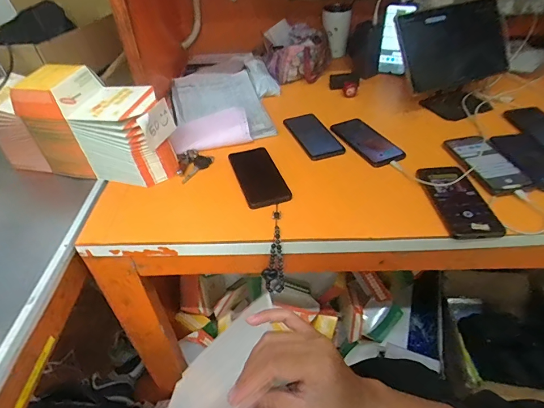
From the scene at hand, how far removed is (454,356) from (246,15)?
39.90 inches

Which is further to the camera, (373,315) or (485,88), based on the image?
(373,315)

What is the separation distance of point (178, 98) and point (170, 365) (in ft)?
2.008

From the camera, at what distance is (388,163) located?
697 millimetres

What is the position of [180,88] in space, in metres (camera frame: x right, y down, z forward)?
(-0.235, -0.296, 0.957)

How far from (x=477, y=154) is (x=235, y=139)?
459 mm

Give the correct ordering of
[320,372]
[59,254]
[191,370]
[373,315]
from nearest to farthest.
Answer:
[320,372]
[59,254]
[191,370]
[373,315]

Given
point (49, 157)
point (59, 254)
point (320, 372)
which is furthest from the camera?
point (49, 157)

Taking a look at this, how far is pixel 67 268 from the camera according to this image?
0.582m

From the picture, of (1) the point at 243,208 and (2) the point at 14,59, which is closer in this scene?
(1) the point at 243,208

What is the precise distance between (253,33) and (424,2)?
1.525ft

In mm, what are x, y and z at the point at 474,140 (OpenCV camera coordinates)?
(381, -119, 705)

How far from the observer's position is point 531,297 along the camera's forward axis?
95.9 cm

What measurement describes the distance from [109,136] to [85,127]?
43mm

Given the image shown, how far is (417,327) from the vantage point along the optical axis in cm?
100.4

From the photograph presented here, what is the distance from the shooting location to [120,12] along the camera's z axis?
71.1cm

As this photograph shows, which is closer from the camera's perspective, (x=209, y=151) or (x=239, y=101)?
(x=209, y=151)

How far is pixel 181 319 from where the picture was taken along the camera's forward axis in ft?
3.233

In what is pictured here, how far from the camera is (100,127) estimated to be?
610 mm

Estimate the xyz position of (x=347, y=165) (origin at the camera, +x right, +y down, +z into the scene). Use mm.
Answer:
(141, -73, 699)

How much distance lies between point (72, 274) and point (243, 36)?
0.826 meters

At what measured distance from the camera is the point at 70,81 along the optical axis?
2.077 ft

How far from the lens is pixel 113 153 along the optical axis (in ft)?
2.105
